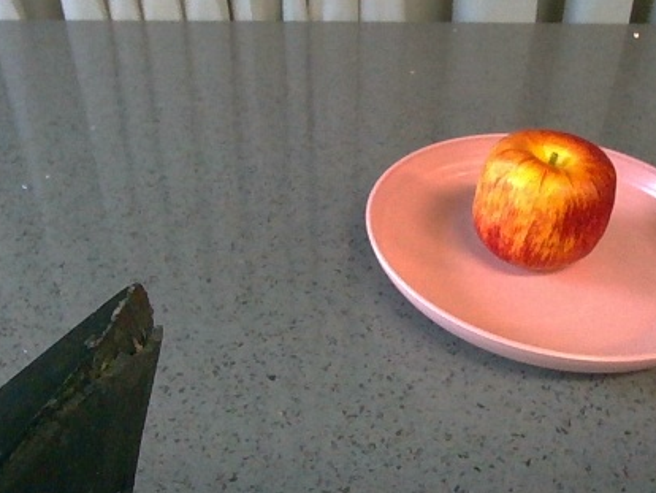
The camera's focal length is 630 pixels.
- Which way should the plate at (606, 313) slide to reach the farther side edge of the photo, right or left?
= left
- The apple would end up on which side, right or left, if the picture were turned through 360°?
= right
